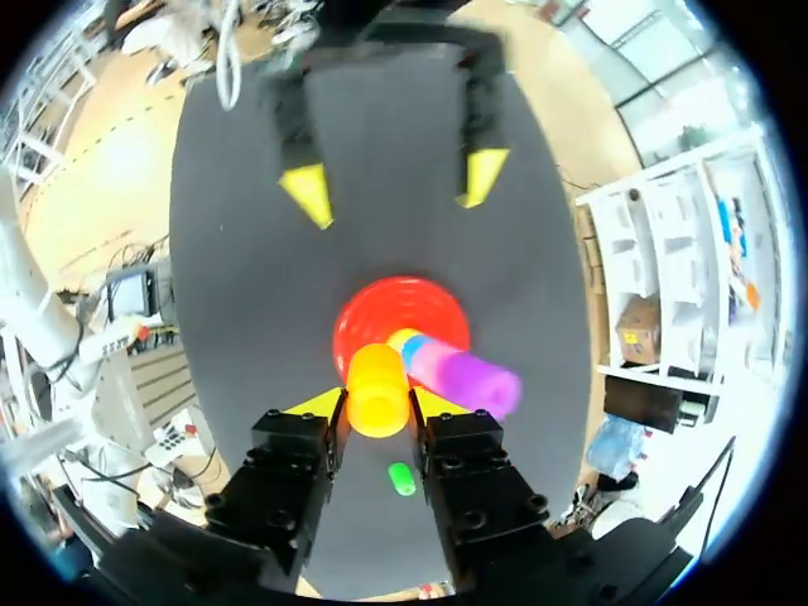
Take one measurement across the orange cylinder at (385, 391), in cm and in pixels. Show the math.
True span ≈ 2.4 cm
Edge pixels: (347, 391), (408, 391)
Span in the image = 408 − 347 = 61 px
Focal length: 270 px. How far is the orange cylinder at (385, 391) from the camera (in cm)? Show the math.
Distance = focal length × true span / span in the image = 270 × 2.4 / 61 = 10.6 cm
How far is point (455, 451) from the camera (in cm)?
6.8
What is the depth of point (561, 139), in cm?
130.6
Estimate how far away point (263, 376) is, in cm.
30.7
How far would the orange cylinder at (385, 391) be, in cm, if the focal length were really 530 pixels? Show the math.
Distance = focal length × true span / span in the image = 530 × 2.4 / 61 = 20.9 cm
